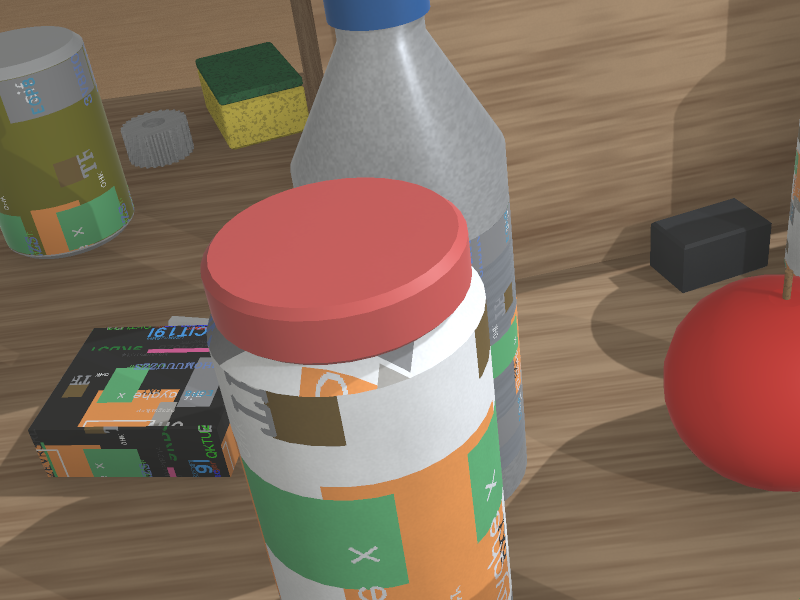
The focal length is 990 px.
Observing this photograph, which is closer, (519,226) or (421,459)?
(421,459)

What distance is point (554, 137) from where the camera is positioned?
439 millimetres

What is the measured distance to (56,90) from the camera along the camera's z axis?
505 millimetres

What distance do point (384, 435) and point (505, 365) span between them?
0.380 feet

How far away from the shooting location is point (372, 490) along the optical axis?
22.7 centimetres

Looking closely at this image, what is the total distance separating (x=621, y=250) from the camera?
479 millimetres

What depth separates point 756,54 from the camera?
436mm

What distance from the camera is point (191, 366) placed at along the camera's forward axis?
0.403 meters

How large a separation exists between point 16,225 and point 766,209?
0.392m

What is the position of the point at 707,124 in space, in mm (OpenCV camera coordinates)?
(140, -80, 450)

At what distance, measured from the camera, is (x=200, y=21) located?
13.459ft

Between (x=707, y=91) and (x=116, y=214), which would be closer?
(x=707, y=91)

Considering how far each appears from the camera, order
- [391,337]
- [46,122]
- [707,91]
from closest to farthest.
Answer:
[391,337], [707,91], [46,122]

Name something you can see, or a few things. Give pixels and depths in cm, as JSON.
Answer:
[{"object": "can", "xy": [56, 148], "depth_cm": 51.6}, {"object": "gear", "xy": [157, 138], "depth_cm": 62.8}]

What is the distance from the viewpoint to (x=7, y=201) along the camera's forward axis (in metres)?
0.530

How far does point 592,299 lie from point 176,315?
201mm

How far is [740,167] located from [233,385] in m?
0.323

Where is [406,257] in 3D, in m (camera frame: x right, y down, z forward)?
(0.001, -0.009, 0.217)
